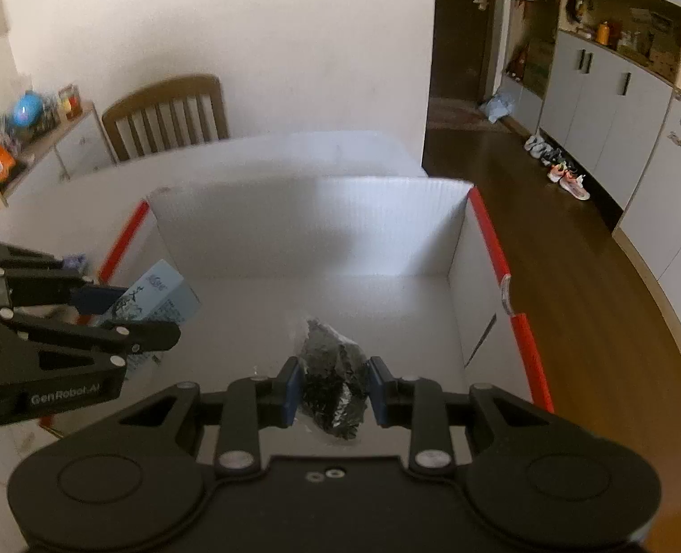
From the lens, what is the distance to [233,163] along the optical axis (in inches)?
16.46

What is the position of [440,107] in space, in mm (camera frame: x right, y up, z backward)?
(733, 1239, -2154)

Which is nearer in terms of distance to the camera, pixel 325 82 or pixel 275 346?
pixel 275 346

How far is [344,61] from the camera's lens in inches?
34.63

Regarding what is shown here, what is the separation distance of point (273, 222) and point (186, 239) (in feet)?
0.252

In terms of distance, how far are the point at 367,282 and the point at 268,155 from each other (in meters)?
0.258

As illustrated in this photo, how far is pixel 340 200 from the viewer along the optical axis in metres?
0.231

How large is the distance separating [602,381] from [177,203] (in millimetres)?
1257

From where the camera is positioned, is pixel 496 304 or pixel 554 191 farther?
pixel 554 191

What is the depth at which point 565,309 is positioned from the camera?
3.405 feet

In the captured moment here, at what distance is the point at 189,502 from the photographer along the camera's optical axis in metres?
0.040

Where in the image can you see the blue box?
(160, 293)

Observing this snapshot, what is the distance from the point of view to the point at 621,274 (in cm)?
111.7

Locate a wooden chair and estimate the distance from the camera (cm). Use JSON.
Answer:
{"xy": [164, 92], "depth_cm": 80.2}

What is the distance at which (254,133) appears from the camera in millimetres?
1034

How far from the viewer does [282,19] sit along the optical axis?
74.6 cm

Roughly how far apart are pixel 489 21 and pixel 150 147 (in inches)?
89.42

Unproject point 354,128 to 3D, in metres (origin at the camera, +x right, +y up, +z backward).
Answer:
(0.048, 0.506, -1.066)

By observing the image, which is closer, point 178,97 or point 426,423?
point 426,423
